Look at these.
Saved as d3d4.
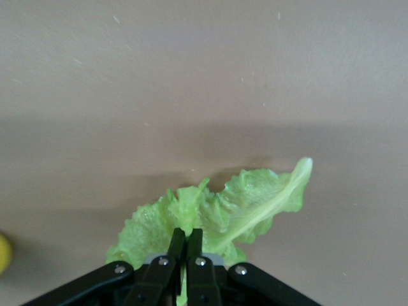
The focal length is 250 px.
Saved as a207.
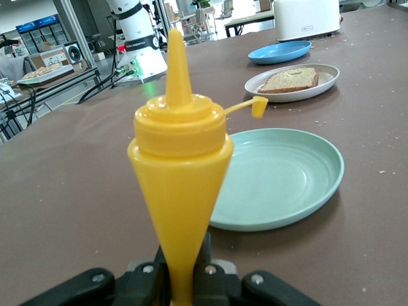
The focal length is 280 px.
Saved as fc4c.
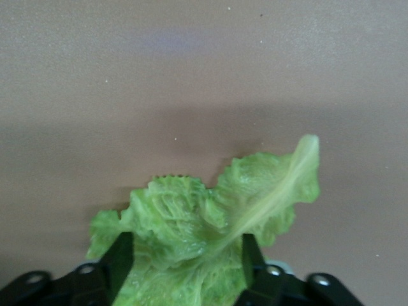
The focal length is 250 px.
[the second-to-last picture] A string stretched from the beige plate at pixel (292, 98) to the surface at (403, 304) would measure 40.9 centimeters.
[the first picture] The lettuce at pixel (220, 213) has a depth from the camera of 17.1 centimeters.
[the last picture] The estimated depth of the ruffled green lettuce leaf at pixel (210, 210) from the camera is 15.1 centimeters.
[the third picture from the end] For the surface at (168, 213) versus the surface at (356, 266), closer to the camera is the surface at (168, 213).
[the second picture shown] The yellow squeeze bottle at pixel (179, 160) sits 9.9 centimeters from the camera.
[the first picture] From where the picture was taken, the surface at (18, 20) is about 16.3 centimeters away.
